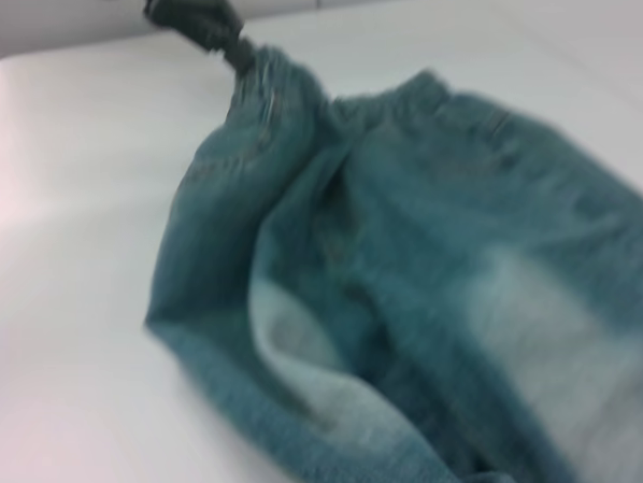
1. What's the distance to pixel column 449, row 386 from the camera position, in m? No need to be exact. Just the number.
0.34
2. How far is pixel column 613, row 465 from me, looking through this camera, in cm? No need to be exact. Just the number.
31
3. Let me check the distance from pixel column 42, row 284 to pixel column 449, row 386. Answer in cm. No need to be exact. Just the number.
29
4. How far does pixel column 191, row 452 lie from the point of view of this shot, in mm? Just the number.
339
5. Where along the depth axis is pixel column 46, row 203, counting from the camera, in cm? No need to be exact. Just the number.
54
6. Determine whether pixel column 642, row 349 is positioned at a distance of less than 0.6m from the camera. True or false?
True
